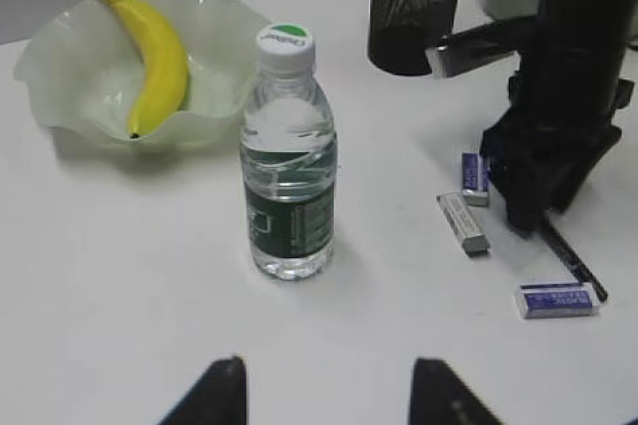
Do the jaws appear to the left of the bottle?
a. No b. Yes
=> a. No
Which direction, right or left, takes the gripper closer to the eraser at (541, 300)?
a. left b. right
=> b. right
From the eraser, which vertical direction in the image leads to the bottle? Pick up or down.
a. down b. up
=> b. up
